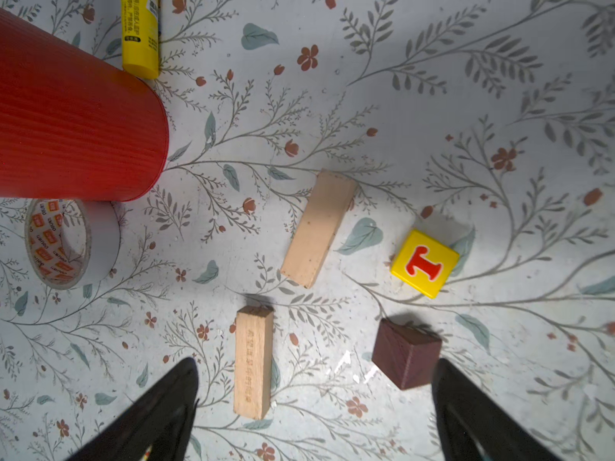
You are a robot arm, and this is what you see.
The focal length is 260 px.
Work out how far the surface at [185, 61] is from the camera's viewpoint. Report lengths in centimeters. ~21.6 centimeters
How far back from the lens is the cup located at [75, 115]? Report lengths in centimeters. ~16.3 centimeters
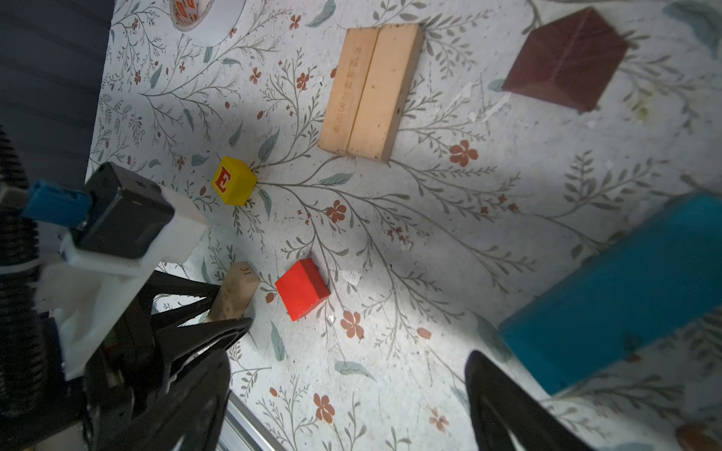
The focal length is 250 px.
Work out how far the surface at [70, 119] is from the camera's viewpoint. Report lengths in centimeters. ~44.5 centimeters
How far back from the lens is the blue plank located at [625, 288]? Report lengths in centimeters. ~10.1 centimeters
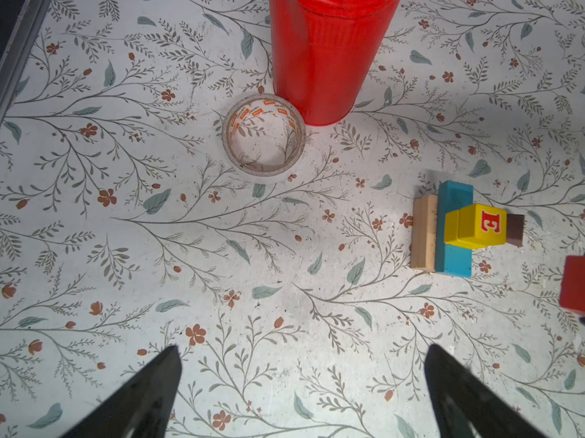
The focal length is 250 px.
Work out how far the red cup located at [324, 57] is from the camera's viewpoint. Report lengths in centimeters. ~20.4 centimeters
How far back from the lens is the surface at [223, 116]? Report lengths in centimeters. ~29.4 centimeters
